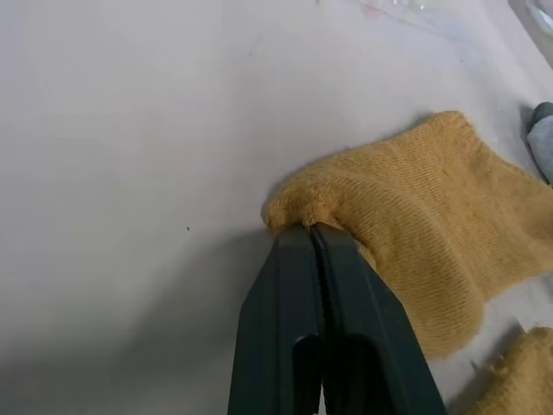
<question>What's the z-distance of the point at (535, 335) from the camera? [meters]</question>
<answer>0.140 m.</answer>
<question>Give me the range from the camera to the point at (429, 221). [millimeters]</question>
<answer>Roughly 110 mm from the viewpoint.</answer>
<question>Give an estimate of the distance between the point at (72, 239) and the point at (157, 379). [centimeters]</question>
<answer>The distance is about 3.8 cm.</answer>
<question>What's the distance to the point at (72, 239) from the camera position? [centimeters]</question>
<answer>About 7.9 cm from the camera.</answer>
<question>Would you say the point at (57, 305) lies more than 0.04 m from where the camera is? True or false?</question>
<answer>True.</answer>
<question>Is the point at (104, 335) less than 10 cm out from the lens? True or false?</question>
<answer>True.</answer>
